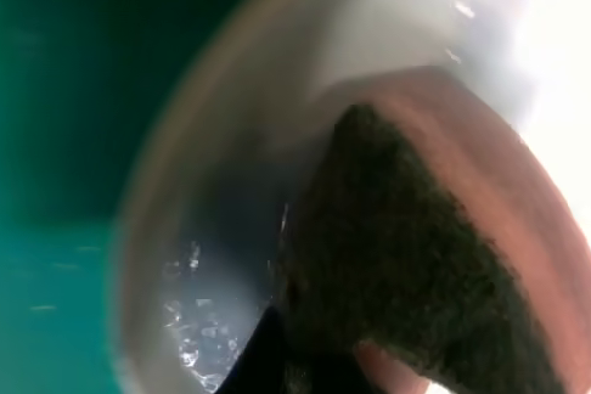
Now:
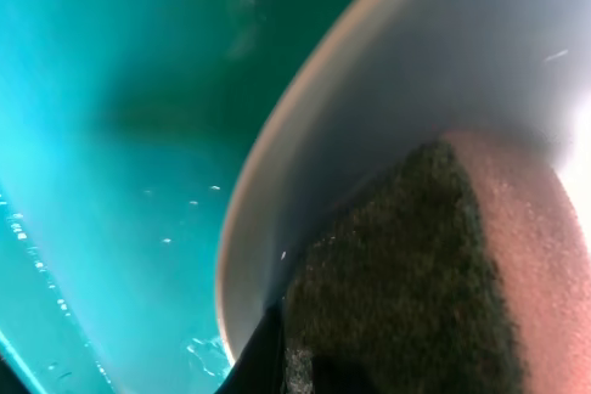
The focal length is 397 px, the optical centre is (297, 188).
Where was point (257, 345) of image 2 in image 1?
on the gripper
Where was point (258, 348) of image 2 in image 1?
on the gripper
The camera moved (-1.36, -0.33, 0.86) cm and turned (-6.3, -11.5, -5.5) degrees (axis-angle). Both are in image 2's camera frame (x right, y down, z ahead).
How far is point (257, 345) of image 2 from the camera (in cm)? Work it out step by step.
Match in image 1: it moves with the camera, so can't triangulate
Depth by eye ≈ 7.3 cm
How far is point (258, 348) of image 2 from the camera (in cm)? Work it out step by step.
Match in image 1: it moves with the camera, so can't triangulate
Depth by eye ≈ 7.2 cm
